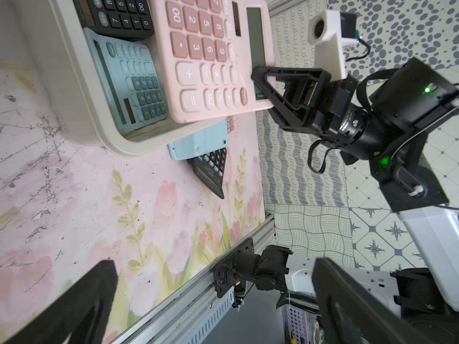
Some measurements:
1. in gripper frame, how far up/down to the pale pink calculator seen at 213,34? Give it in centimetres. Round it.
Shift 9 centimeters up.
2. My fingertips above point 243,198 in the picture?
No.
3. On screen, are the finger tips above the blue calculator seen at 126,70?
No.
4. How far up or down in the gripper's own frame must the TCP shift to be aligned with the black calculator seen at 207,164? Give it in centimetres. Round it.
It's 15 centimeters down.
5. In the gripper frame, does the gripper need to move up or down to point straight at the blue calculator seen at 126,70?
You'd move up.
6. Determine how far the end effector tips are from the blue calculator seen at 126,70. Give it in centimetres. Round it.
I estimate 29 centimeters.
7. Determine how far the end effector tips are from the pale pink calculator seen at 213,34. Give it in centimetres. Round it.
I estimate 19 centimeters.
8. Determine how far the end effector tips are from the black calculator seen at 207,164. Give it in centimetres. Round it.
I estimate 38 centimeters.
